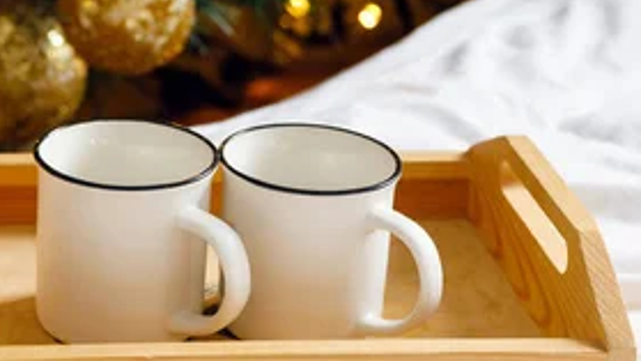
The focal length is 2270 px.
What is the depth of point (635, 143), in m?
1.18
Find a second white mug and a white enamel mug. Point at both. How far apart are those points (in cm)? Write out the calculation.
Second white mug: pixel (320, 231), depth ~ 92.4 cm
White enamel mug: pixel (129, 235), depth ~ 91.6 cm
Gap across the image ~ 7.7 cm
Depth gap = 92.4 - 91.6 = 0.8 cm
Total distance = sqrt(gap across the image**2 + depth gap**2) = sqrt(7.7**2 + 0.8**2) = 7.7 cm
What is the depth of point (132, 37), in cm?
147.9
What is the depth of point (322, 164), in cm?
97.9
